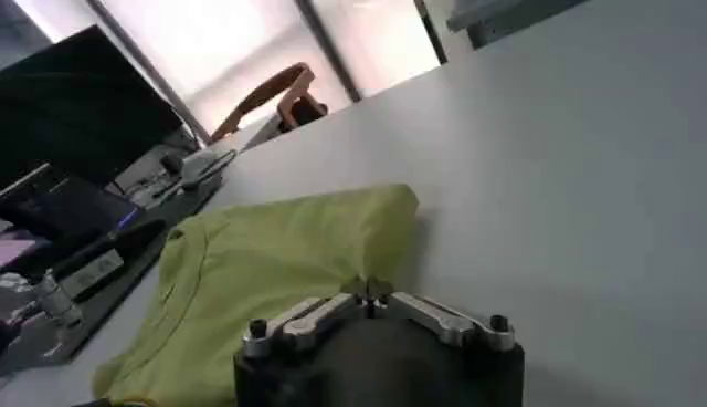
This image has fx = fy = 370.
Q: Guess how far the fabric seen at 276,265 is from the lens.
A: Close to 0.271 meters.
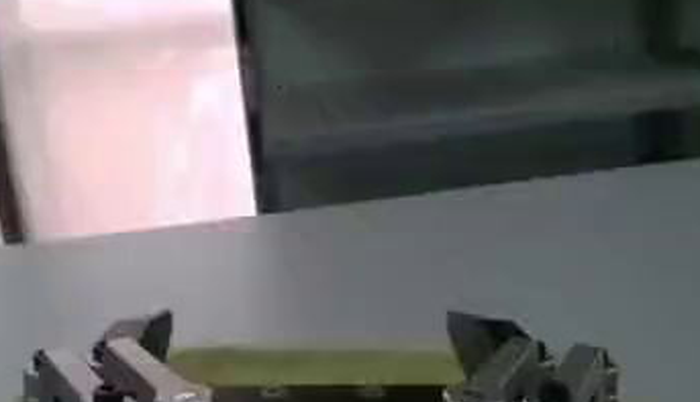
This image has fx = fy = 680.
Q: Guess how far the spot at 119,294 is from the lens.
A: Close to 0.509 meters.
